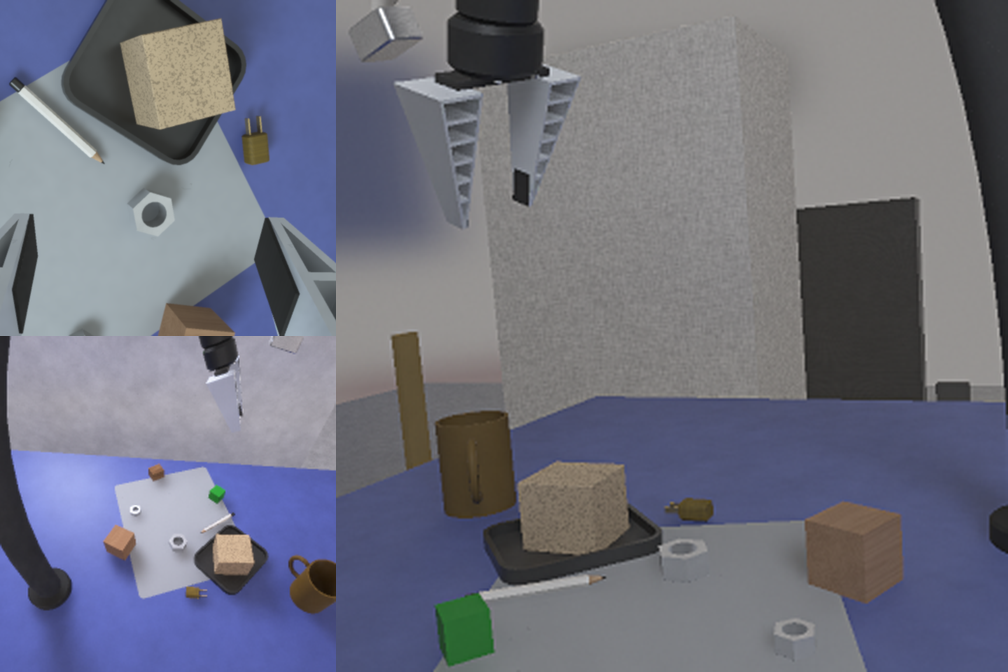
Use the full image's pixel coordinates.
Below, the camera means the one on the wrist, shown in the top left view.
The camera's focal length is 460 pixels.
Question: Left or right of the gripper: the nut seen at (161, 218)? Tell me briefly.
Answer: Right for the nut seen at (161, 218).

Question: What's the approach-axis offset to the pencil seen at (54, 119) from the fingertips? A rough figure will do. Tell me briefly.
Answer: 27 centimeters forward.

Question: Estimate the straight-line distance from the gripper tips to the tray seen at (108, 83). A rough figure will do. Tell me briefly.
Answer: That's about 31 centimeters.

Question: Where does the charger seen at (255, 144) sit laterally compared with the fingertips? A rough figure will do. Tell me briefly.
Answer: Probably 13 centimeters right.

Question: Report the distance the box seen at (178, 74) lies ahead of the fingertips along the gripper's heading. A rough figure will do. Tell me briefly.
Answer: The box seen at (178, 74) is 25 centimeters ahead.

